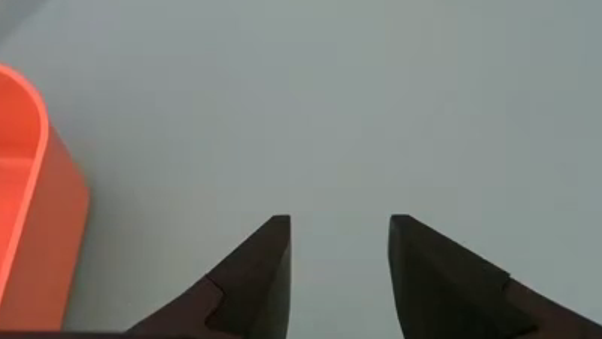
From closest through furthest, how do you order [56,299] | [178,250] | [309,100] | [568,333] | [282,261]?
[568,333]
[282,261]
[56,299]
[178,250]
[309,100]

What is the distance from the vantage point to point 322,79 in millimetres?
274

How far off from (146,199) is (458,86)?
0.591ft

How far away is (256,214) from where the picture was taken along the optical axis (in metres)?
0.248

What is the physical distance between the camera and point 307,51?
28.0 cm

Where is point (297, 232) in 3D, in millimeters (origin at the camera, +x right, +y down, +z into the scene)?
(-2, 31, 245)

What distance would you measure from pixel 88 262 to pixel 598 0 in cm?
32.8

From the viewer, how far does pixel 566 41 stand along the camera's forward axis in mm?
285

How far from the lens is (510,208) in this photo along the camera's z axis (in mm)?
251

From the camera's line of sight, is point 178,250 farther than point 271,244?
Yes

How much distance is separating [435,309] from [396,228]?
0.025 m

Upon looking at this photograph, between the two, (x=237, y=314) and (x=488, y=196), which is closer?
(x=237, y=314)

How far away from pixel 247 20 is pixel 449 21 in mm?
120

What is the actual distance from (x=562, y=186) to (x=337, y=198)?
117 millimetres

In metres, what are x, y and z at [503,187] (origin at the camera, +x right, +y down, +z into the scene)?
(0.105, 0.009, 0.255)

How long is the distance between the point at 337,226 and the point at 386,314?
0.154ft

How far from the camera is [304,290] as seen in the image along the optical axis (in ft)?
0.776

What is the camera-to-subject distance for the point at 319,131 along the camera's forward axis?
0.263 m

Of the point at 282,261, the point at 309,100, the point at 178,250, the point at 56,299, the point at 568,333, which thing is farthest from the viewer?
the point at 309,100

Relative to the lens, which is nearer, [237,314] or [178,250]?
[237,314]

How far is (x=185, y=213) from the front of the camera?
0.247 metres

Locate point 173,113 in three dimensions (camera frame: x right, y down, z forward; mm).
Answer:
(-70, -31, 265)

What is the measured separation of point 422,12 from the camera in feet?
0.950
